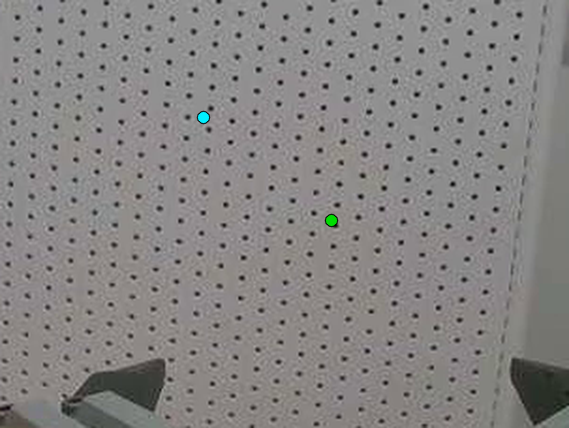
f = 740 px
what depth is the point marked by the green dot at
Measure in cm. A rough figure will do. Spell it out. Fifty-six centimetres
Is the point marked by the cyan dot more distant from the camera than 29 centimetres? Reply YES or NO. YES
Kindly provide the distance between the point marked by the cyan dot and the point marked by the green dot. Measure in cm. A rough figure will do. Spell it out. Twelve centimetres
